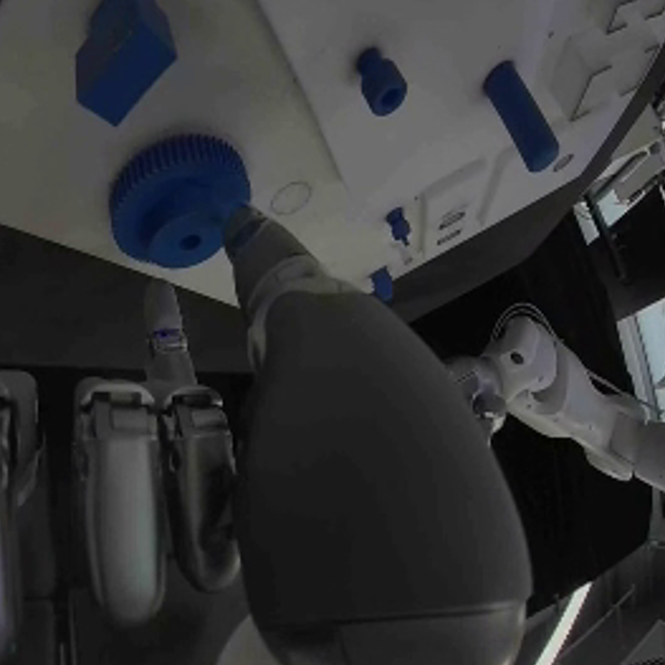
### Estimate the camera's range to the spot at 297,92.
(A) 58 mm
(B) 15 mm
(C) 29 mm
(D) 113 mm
(D) 113 mm

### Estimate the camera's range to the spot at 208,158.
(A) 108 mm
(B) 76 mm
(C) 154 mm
(A) 108 mm

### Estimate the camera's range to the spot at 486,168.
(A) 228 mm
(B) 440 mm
(A) 228 mm

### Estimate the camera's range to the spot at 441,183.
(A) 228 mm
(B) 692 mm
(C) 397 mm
(A) 228 mm

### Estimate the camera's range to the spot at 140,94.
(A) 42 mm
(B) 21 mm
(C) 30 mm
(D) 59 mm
(D) 59 mm

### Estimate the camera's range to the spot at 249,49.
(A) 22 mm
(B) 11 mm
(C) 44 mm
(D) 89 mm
(D) 89 mm

